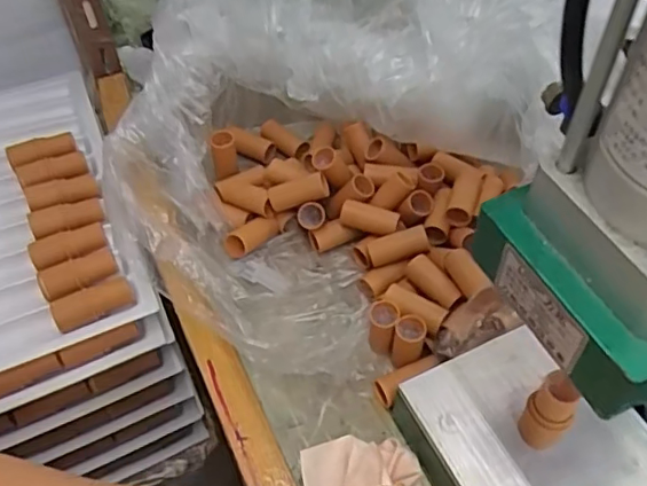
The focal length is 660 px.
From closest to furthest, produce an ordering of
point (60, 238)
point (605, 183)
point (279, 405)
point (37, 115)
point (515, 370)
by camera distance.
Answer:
point (605, 183) < point (515, 370) < point (279, 405) < point (60, 238) < point (37, 115)

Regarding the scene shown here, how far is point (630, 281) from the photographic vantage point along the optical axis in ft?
0.732

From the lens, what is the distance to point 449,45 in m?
0.476

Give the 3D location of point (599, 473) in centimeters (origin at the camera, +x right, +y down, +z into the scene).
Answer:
(15.9, 13.3, 37.5)

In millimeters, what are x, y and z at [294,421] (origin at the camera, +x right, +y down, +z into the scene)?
(-20, 122, 450)

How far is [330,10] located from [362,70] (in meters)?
0.078

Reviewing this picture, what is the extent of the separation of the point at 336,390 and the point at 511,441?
0.126m

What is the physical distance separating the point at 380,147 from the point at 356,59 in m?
0.075

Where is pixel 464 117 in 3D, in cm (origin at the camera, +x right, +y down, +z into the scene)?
(11.0, -9.8, 51.1)

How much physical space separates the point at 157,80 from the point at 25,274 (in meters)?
0.182

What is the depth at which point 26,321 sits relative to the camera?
487 mm

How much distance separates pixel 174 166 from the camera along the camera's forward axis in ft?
1.687

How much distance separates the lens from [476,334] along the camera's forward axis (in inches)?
17.68

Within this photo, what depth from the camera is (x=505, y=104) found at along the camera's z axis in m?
0.498

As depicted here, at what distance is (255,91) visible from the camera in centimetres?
55.0

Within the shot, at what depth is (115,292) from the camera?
49.1cm

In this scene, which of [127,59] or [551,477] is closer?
[551,477]

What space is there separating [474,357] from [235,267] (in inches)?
8.07

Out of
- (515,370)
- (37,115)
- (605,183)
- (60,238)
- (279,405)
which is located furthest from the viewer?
(37,115)

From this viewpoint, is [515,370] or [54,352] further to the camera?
[54,352]

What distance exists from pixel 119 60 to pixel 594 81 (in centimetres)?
54.8

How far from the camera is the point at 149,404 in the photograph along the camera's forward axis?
0.578m

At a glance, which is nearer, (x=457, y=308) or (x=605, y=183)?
(x=605, y=183)
